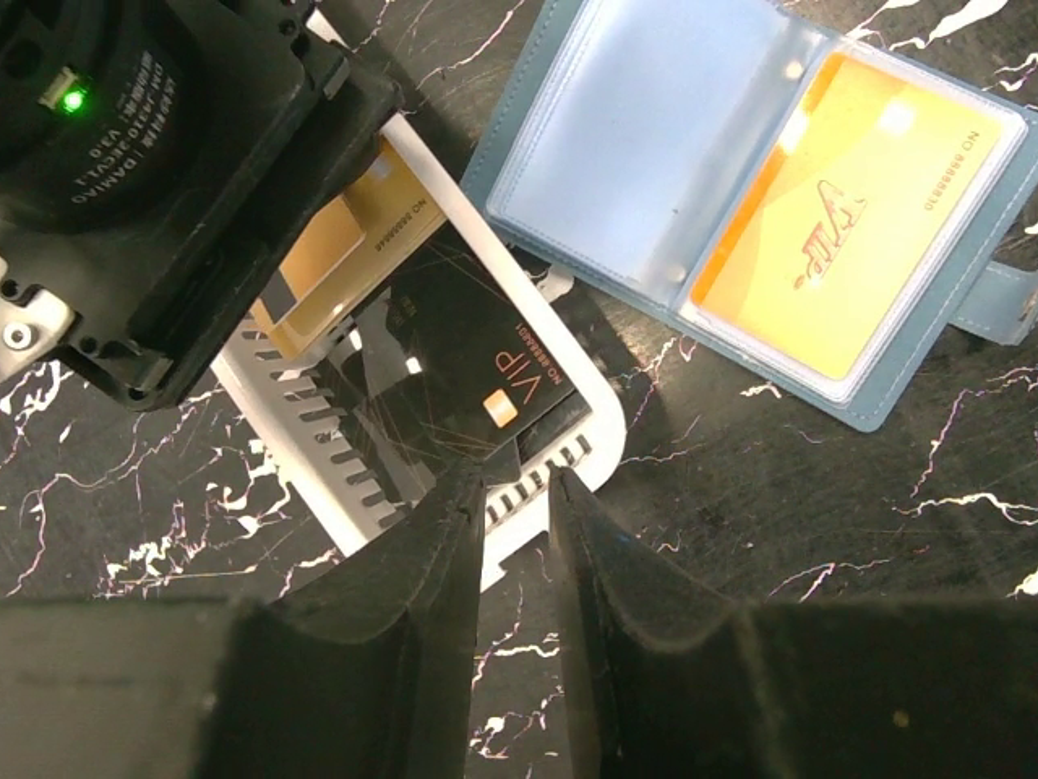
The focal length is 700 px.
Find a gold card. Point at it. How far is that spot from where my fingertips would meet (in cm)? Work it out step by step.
Where the fingertips would meet: at (512, 480), depth ≈ 14.9 cm
Gold card: at (883, 146), depth ≈ 20.7 cm
Ahead = object depth - fingertip depth = 20.7 - 14.9 = 5.8 cm
Right of the fingertips ≈ 10.9 cm
Down from the fingertips ≈ -9.2 cm
Straight-line distance = √(ahead² + right² + down²) = √(5.8² + 10.9² + (-9.2)²) = 15.4 cm
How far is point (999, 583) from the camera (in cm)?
21.6
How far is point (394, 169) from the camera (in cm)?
24.8
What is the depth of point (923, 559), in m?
0.222
